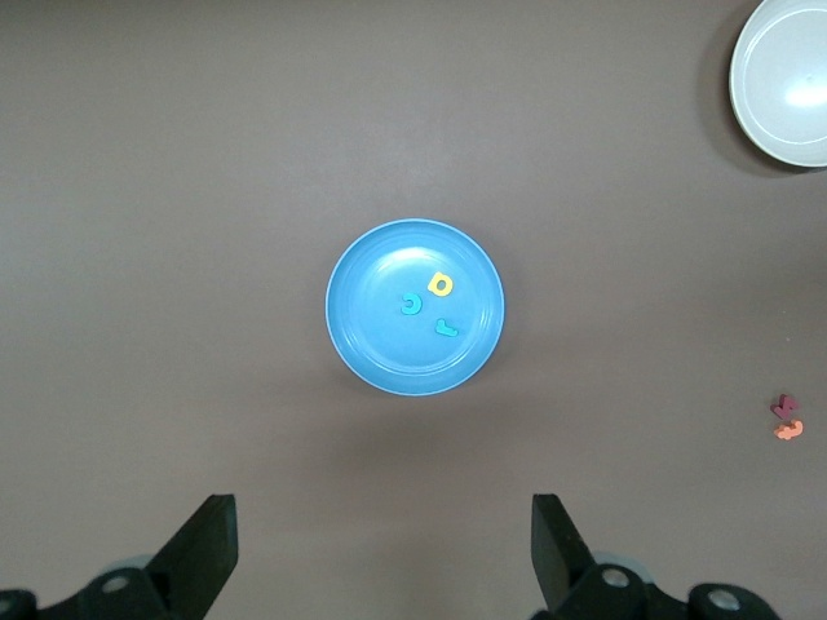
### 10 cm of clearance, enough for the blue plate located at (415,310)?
no

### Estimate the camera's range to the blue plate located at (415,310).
Somewhere near 56.8 cm.

